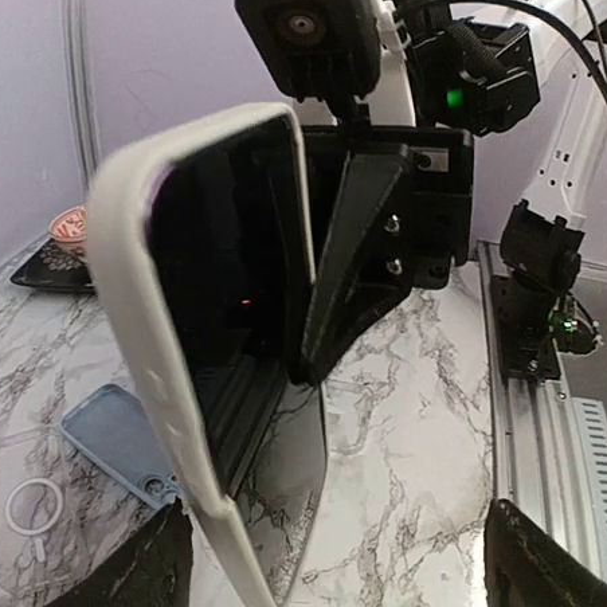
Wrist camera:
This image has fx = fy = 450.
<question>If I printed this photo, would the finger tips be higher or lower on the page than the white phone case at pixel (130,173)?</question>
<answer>lower</answer>
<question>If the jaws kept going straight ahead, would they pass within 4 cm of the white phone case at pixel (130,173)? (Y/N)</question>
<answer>N</answer>
